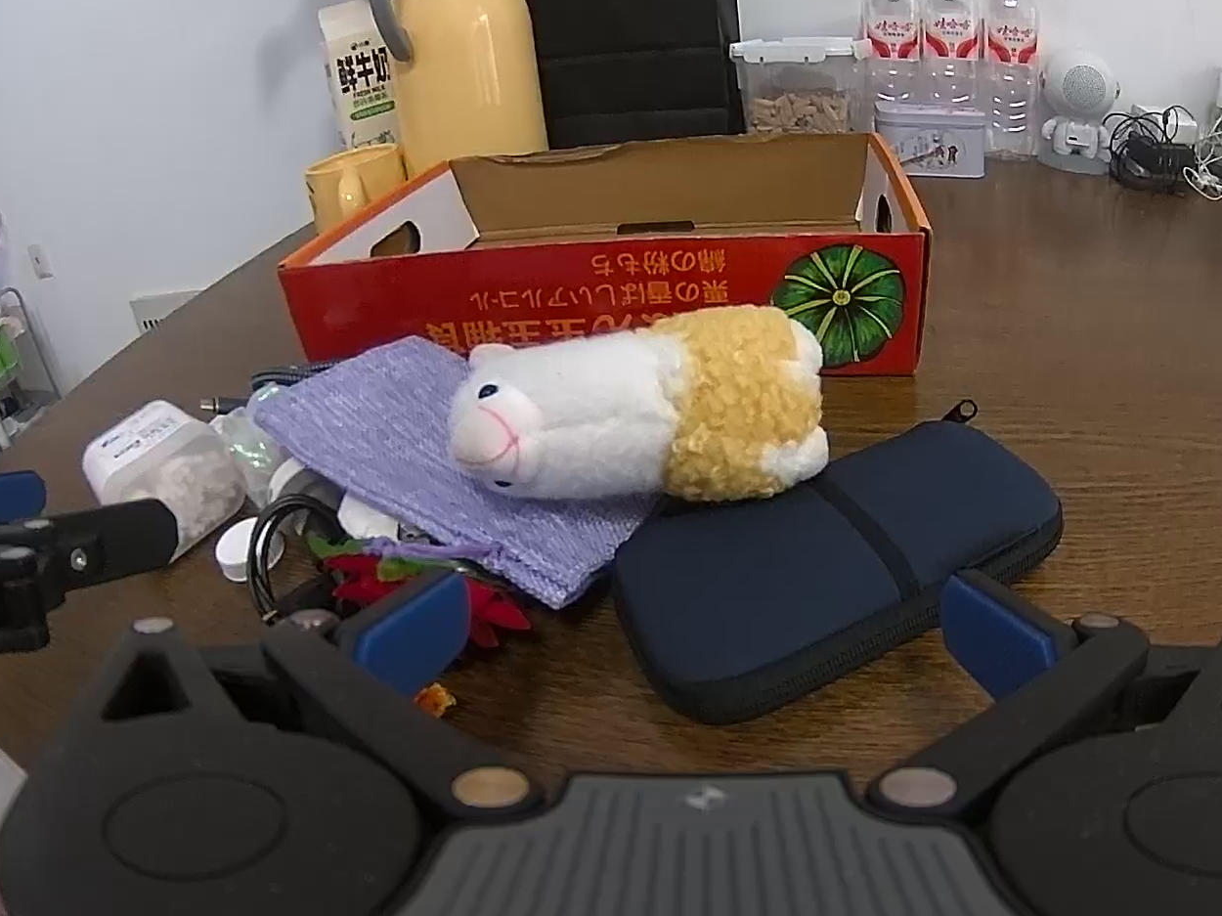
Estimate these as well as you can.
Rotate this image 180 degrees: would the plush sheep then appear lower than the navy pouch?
yes
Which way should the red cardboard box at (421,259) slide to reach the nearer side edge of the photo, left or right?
left
